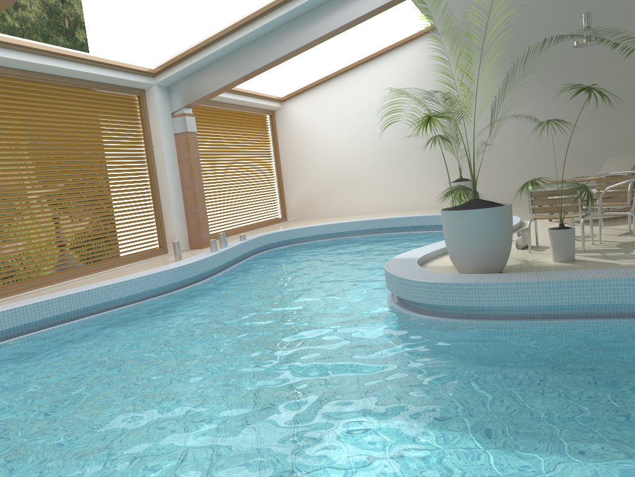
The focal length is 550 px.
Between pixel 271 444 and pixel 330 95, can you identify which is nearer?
pixel 271 444

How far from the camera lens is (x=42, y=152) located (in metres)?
8.16

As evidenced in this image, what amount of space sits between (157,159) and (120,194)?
38.9 inches

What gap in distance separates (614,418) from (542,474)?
0.66m

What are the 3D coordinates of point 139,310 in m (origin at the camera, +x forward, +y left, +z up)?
(6.62, 2.14, -0.87)

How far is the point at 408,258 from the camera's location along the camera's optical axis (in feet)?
20.3

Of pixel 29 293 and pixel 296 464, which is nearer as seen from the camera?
pixel 296 464

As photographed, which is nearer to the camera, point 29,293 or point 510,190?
point 29,293

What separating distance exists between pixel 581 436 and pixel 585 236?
184 inches

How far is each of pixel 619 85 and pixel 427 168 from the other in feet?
14.6

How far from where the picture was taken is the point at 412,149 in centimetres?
1365

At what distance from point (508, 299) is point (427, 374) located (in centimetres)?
129

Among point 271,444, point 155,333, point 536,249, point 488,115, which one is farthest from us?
point 488,115

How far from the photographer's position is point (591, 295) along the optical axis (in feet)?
14.0

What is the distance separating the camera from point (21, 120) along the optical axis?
7.79m

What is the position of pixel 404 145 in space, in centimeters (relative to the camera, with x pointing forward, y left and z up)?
(1371, -216, 231)

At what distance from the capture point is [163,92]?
33.0 ft

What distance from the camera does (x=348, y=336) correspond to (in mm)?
4615

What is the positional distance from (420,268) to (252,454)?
10.2ft

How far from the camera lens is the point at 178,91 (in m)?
10.1

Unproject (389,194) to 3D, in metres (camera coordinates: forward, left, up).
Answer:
(14.02, -1.84, 1.11)

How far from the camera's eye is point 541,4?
39.9 ft

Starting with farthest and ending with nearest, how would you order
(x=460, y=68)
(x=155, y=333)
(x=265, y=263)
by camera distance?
1. (x=265, y=263)
2. (x=155, y=333)
3. (x=460, y=68)
